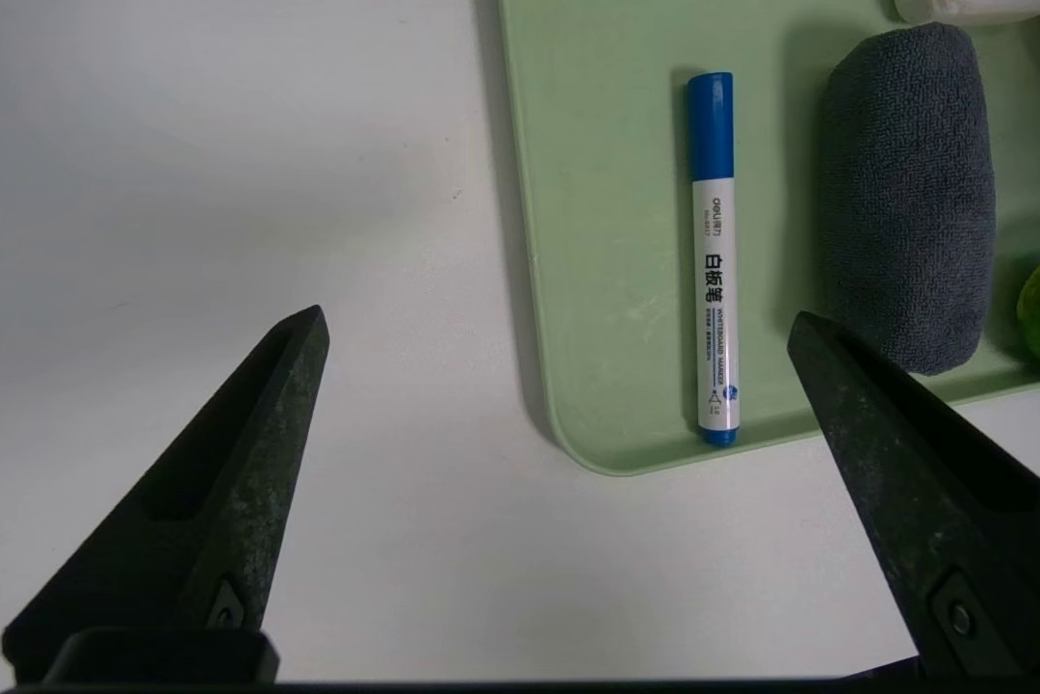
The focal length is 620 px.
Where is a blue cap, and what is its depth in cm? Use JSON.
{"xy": [709, 90], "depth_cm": 22.6}
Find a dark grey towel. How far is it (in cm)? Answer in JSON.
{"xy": [906, 172], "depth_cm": 22.0}
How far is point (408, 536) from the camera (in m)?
0.249
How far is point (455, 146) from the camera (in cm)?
22.7
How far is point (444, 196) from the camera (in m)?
0.229
